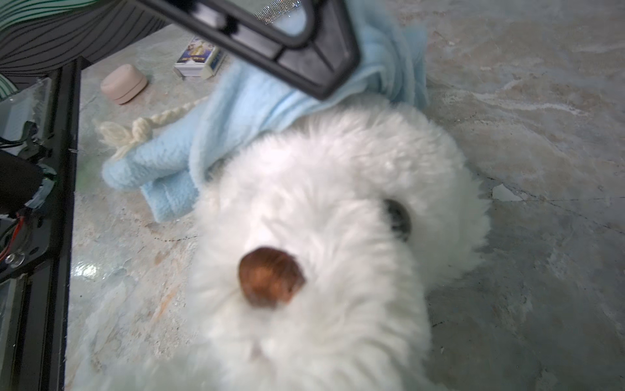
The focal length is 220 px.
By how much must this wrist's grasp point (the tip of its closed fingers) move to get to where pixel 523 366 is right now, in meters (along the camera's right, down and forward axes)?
(0.128, 0.053, 0.044)

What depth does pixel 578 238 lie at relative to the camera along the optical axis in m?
0.162

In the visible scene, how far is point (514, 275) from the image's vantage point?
159 mm

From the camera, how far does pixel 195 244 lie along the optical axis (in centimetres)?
21.7

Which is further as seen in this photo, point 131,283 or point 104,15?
point 104,15

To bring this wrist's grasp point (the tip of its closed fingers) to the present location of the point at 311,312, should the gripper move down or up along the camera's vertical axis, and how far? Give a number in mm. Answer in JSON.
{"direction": "up", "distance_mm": 27}

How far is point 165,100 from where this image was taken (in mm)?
325

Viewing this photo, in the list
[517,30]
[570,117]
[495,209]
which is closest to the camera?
[495,209]

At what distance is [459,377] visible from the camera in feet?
0.466

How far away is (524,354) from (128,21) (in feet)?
2.349

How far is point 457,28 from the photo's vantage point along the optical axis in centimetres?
27.5

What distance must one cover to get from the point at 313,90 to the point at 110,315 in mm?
274

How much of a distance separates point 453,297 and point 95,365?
0.297m

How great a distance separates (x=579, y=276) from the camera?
0.499 ft

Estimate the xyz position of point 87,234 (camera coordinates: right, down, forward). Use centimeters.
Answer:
(-26.3, 4.4, 24.6)

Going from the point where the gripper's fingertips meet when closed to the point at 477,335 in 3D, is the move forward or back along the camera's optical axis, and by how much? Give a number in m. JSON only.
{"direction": "forward", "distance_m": 0.055}

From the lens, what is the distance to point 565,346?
13.9 cm

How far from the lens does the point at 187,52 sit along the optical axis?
0.333 m

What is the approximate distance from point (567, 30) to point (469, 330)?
324 mm

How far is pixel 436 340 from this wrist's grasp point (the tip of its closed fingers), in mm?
108

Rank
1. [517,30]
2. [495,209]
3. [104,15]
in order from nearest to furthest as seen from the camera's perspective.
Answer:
[495,209] → [517,30] → [104,15]

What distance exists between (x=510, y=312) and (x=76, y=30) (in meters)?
0.736

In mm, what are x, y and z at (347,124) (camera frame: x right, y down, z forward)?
(8, -20, 70)

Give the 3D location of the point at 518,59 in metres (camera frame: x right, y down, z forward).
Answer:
(0.215, -0.136, 0.239)

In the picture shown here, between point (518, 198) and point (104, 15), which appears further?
point (104, 15)

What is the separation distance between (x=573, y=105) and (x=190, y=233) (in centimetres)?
38.8

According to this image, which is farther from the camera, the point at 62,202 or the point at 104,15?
the point at 104,15
